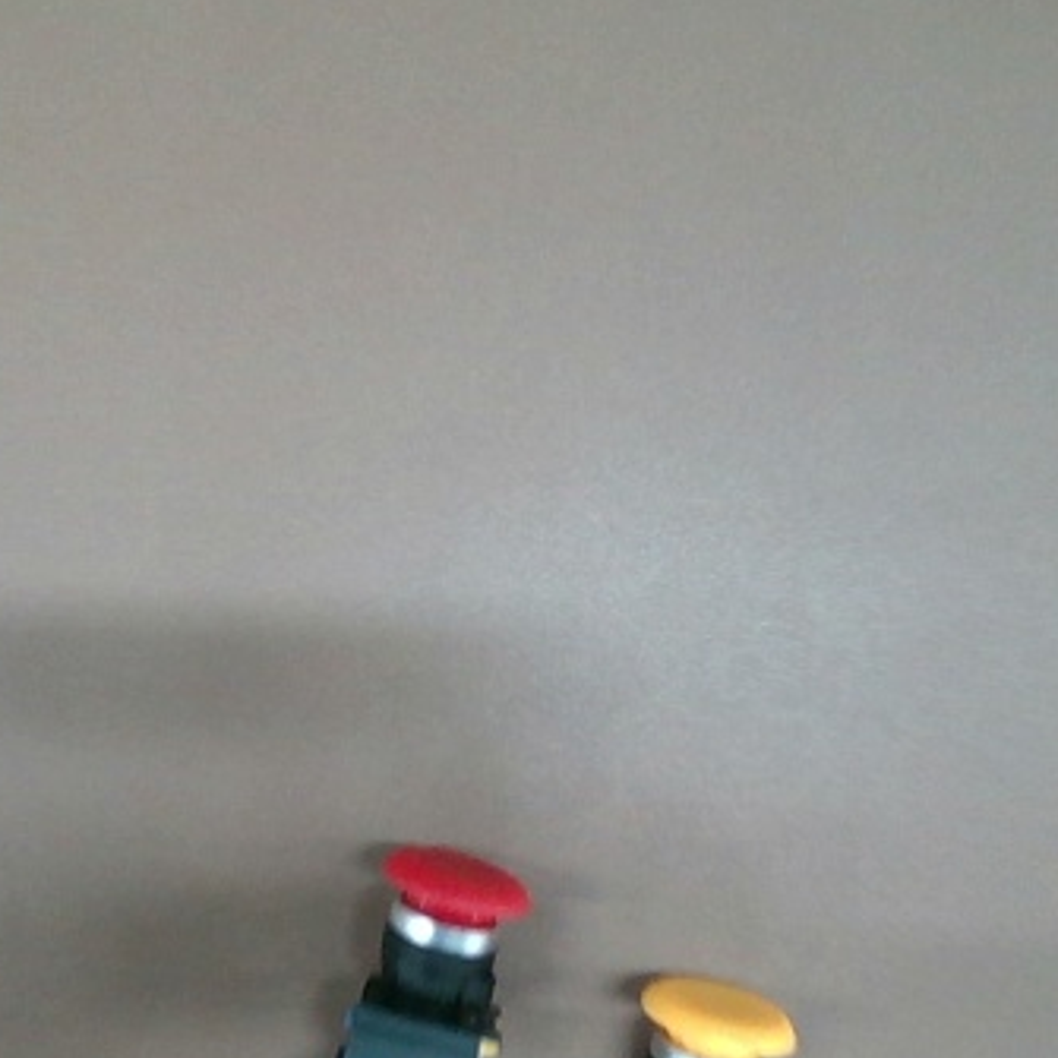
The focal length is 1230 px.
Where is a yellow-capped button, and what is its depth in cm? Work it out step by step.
Location: (718, 1021)
Edge pixels: (643, 998), (793, 1048)
Apparent size = sqrt((793 - 643)^2 + (1048 - 998)^2) = 158 px
Actual size ≈ 3.8 cm
Distance from the camera = focal length * actual size / apparent size = 1230 * 3.8 / 158 = 29.6 cm
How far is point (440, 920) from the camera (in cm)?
30.2
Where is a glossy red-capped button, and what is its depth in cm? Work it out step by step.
Location: (453, 885)
Edge pixels: (385, 861), (520, 915)
Apparent size = sqrt((520 - 385)^2 + (915 - 861)^2) = 145 px
Actual size ≈ 3.6 cm
Distance from the camera = focal length * actual size / apparent size = 1230 * 3.6 / 145 = 30.5 cm
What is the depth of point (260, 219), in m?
0.322
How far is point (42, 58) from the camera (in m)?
0.322
